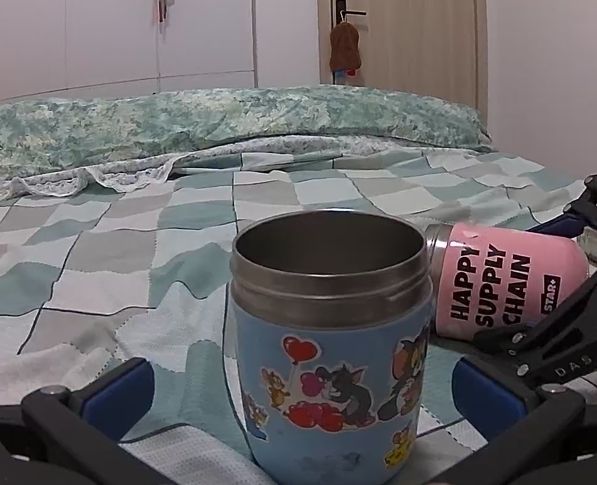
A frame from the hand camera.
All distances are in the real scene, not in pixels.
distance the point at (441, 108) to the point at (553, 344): 103.6 centimetres
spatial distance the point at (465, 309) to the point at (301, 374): 16.1 centimetres
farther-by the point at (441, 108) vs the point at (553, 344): 92.6 centimetres
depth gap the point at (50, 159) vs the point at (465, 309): 62.4 centimetres
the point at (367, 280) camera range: 15.5 centimetres
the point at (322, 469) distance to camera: 17.9 centimetres
